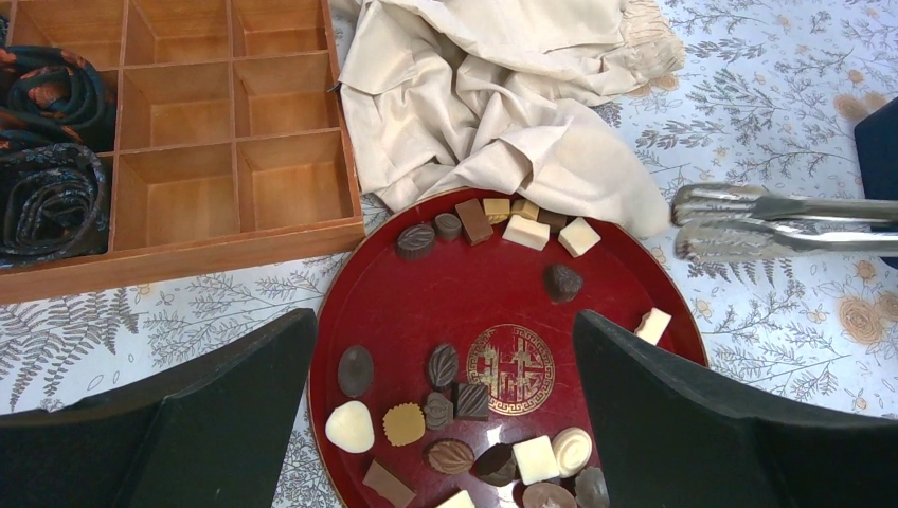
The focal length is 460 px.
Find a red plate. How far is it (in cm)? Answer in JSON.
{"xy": [463, 296], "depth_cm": 37.0}
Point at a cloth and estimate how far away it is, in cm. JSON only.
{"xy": [54, 177], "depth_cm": 32.4}
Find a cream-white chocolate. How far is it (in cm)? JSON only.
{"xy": [578, 237], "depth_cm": 38.7}
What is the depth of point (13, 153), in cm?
30.8
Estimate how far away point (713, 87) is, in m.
0.501
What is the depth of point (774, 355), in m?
0.387
